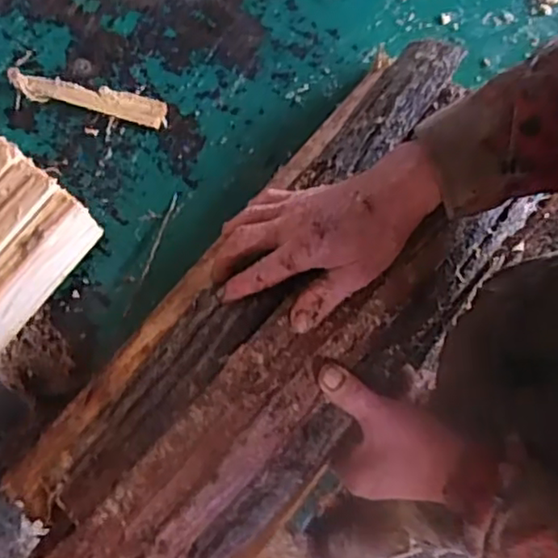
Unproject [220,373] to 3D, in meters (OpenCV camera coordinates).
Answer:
(-0.042, 0.067, 0.464)

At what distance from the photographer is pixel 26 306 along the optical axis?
519 millimetres

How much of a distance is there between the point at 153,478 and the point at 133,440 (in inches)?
1.37

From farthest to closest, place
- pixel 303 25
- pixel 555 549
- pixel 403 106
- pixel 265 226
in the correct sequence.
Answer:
pixel 303 25
pixel 403 106
pixel 265 226
pixel 555 549

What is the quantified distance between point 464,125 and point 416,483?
0.26 meters

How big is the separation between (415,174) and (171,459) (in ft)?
0.84

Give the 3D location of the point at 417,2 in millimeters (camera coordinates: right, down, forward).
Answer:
(143, -287, 661)

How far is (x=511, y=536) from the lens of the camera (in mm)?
432

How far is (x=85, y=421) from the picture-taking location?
50.2 centimetres

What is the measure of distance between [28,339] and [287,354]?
9.53 inches

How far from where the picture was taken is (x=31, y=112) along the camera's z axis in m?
0.62

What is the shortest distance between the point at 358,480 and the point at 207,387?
13.4 centimetres

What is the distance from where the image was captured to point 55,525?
1.513ft

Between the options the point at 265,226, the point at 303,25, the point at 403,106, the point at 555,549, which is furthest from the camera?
the point at 303,25

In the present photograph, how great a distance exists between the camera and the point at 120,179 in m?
0.60

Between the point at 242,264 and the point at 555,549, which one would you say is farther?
the point at 242,264

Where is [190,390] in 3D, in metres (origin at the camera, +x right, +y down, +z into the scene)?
(-0.063, 0.079, 0.465)

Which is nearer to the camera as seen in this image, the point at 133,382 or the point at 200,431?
the point at 200,431

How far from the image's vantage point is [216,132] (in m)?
0.61

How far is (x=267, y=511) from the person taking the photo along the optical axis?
1.549ft

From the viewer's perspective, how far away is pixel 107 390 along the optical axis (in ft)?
1.67

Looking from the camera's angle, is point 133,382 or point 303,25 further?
point 303,25

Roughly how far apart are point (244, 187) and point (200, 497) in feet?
0.92
